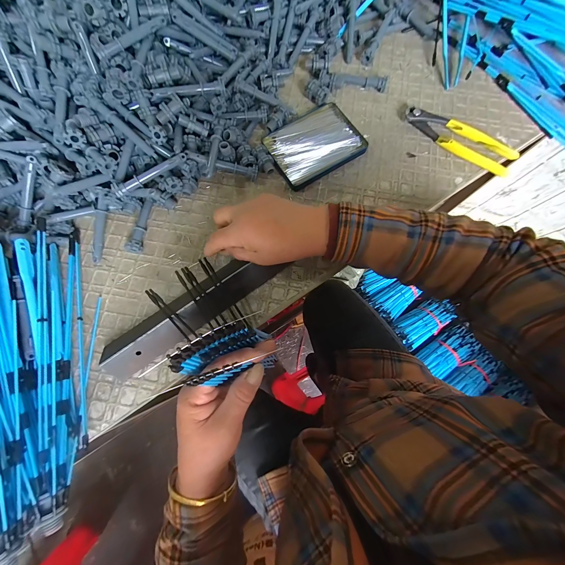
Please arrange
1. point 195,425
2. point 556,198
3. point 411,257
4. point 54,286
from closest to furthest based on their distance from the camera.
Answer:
point 195,425, point 411,257, point 54,286, point 556,198

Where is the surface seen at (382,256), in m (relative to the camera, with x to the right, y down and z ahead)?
(0.101, -0.026, 0.253)

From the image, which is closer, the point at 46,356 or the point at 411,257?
the point at 411,257

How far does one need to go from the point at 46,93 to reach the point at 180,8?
21.1 centimetres

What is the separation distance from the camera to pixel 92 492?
88.9cm

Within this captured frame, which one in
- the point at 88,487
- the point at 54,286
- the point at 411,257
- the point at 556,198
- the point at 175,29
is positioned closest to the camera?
the point at 411,257

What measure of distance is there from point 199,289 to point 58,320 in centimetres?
17.2

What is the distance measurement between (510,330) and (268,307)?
0.235 meters

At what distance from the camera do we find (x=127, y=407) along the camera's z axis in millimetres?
292

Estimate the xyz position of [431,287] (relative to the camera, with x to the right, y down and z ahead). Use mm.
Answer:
(154, 5, 260)

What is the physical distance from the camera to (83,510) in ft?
2.845

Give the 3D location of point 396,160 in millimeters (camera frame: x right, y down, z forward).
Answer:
(166, -179, 366)

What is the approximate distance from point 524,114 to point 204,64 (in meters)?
0.479

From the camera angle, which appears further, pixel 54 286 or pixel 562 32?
pixel 562 32

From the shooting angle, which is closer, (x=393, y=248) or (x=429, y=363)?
(x=393, y=248)

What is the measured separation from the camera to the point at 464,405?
20.7cm

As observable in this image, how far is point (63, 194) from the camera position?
30.9cm

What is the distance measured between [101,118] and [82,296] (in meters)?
0.222

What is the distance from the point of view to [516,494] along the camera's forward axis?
13.8 centimetres

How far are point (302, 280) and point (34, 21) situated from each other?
426 mm

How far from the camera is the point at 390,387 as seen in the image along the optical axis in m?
0.419

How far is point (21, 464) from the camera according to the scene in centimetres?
23.3

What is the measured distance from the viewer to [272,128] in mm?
363
